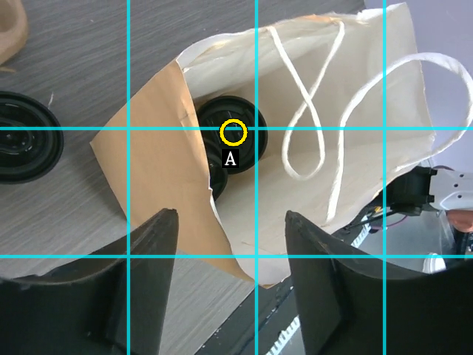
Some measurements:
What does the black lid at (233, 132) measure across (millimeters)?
83 millimetres

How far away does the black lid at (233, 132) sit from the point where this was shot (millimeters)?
312 millimetres

